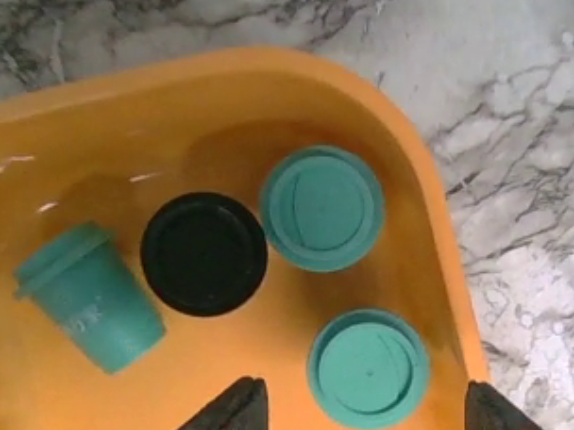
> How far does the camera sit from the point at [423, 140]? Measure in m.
0.258
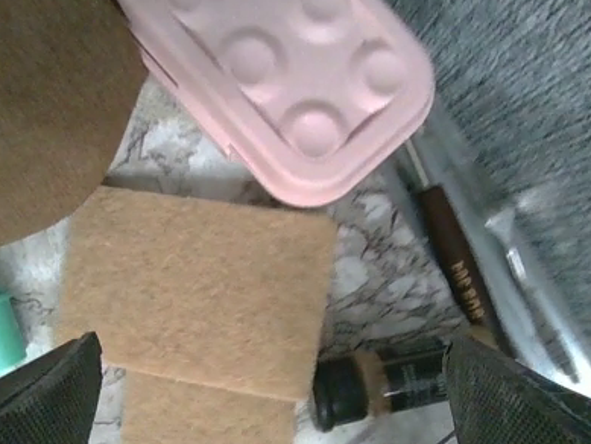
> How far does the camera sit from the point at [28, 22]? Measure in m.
0.262
